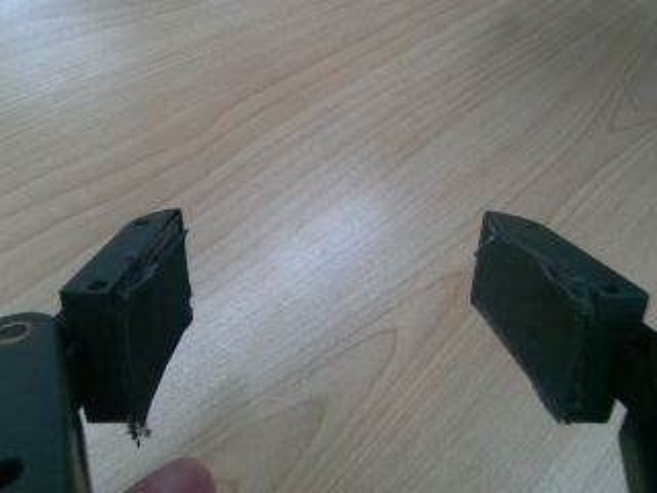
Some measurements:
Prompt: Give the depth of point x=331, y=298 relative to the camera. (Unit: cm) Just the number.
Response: 17.2

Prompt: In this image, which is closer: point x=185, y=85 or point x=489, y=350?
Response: point x=489, y=350

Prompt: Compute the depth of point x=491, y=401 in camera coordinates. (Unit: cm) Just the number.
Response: 16.4

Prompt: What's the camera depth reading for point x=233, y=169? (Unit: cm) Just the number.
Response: 19.5

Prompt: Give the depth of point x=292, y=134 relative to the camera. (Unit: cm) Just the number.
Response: 21.1

